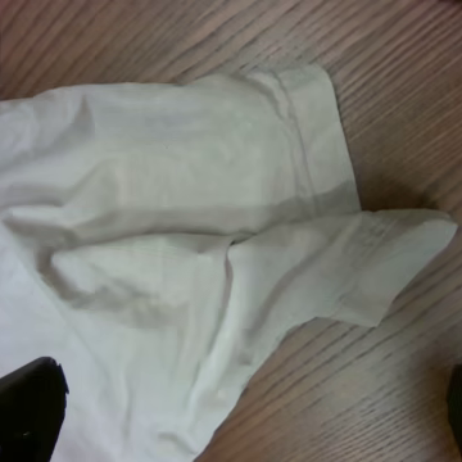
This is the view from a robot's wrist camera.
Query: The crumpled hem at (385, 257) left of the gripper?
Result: No.
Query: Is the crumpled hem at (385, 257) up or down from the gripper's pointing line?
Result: Move down.
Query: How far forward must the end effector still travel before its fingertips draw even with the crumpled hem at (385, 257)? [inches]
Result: 6.4 inches along the approach axis.
